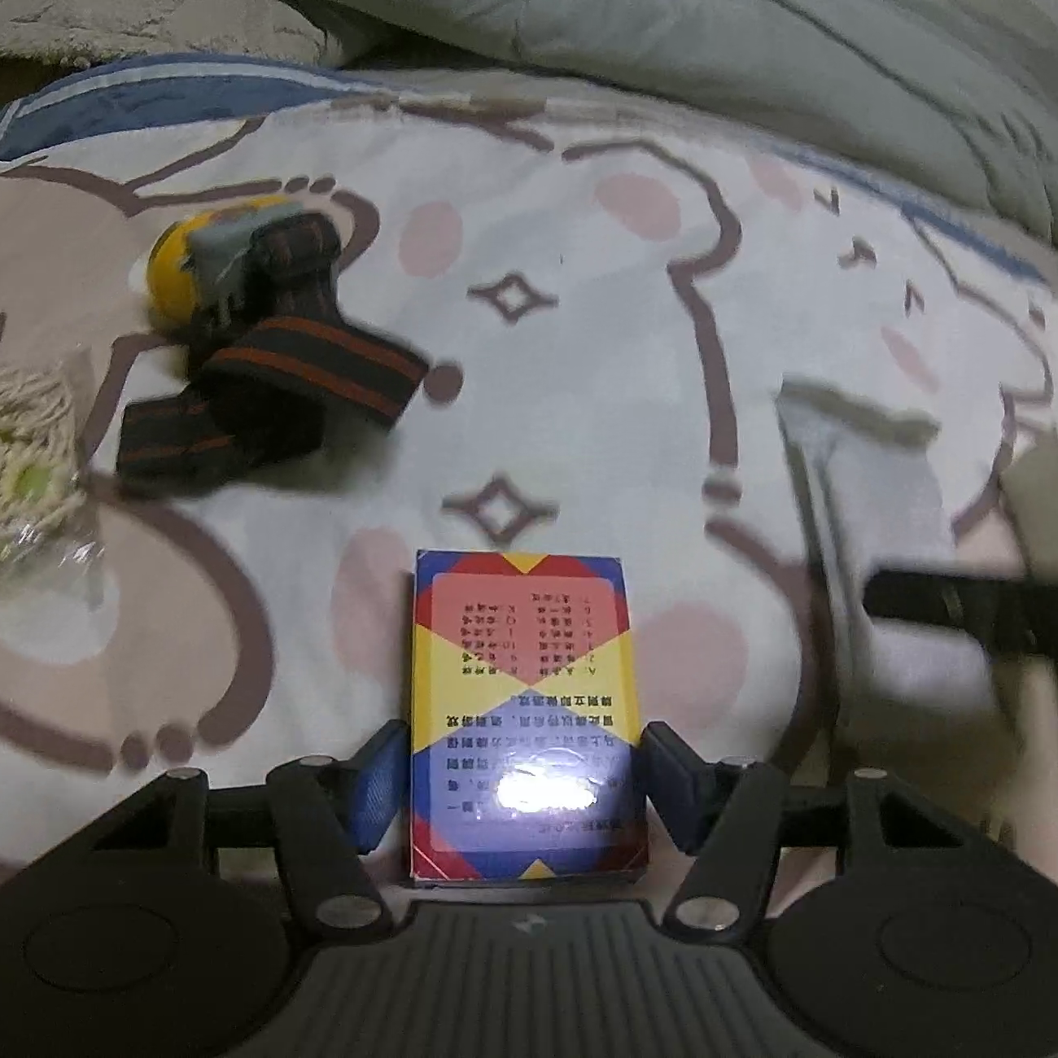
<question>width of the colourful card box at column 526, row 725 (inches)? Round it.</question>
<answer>2</answer>
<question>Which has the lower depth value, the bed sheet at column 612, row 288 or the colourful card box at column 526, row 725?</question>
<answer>colourful card box</answer>
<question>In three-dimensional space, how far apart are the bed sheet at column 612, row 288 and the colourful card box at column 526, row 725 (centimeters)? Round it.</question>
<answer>20</answer>
